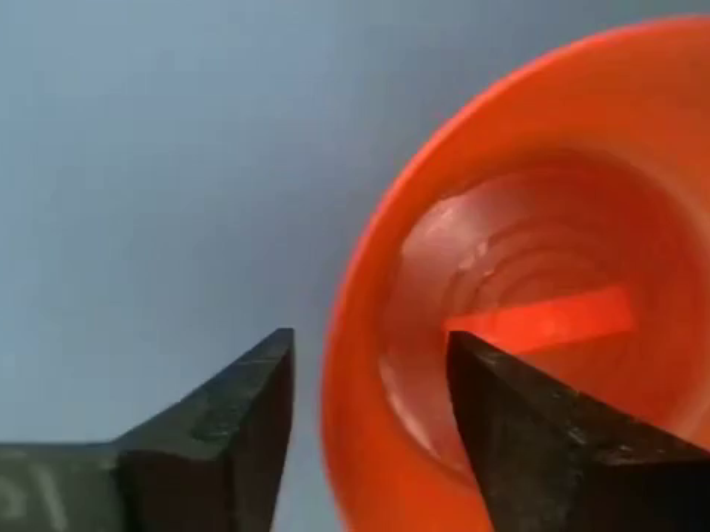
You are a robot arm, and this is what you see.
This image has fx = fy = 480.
### Tell me how far into the scene the spot at (639, 260) sits, measured from the camera. I need it in m. Answer in JSON.
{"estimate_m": 0.133}

### Tell me how far into the scene the spot at (490, 277) sits, measured from the camera. I need it in m. Answer in JSON.
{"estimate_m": 0.128}

### Tell me how far into the scene the spot at (525, 163) sits, measured from the camera. I need it in m. Answer in JSON.
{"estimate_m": 0.119}

### Tell me how far into the scene the spot at (592, 210) sits, measured from the camera. I need it in m. Answer in JSON.
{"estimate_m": 0.128}

### Tell me how far into the scene the spot at (475, 383) sits, measured from the camera. I need it in m. Answer in JSON.
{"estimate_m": 0.089}

